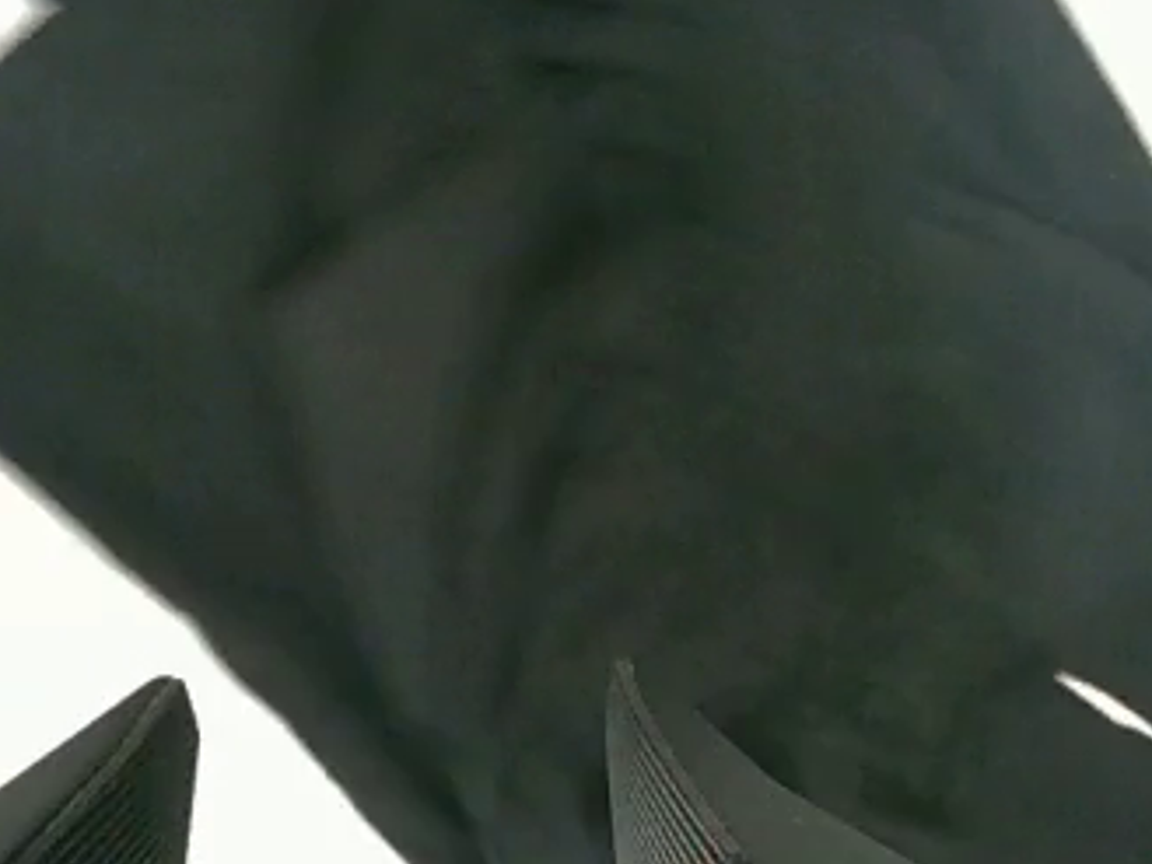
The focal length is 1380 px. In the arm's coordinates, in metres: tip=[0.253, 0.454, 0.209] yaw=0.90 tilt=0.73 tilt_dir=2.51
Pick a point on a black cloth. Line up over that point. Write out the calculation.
Black cloth: pixel (558, 215)
Going straight down, the gripper lands at: (453, 505)
Gap right in the picture ≈ 0.025 m
Gap up in the picture ≈ 0.065 m
Picture right, in the arm's axes = (cos(yaw), sin(yaw)) = (cos(0.90), sin(0.90)) = (0.622, 0.783)
Picture up, in the arm's axes = (-sin(yaw), cos(yaw)) = (-0.783, 0.622)
Move = gap right × picture right + gap up × picture up = 0.025 × (0.622, 0.783) + 0.065 × (-0.783, 0.622) = (-0.035, 0.060) m
Target = tip + move = (0.253, 0.454) + (-0.035, 0.060) = (0.218, 0.514) m
Distance to move = √((-0.035)² + 0.060²) = 0.069 m
Lined up to begin with (within 0.02 m)? 0.069 ≥ 0.02, so no
